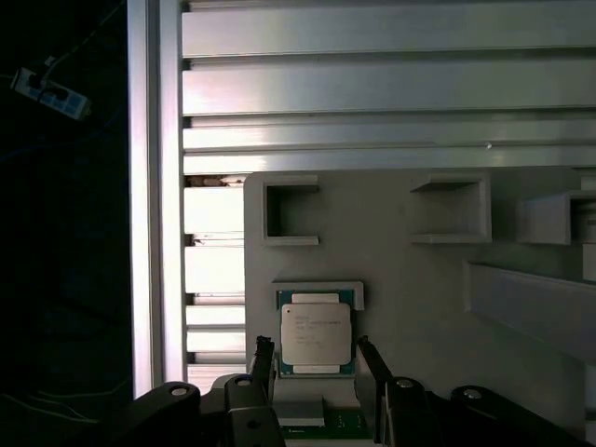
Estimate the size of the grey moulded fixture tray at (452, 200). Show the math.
True span ≈ 3.8 cm
Edges: (450, 173), (450, 243)
Span in pixels = 243 - 173 = 70 px
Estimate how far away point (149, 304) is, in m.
0.25
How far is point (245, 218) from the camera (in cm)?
24.1
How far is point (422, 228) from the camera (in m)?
0.24
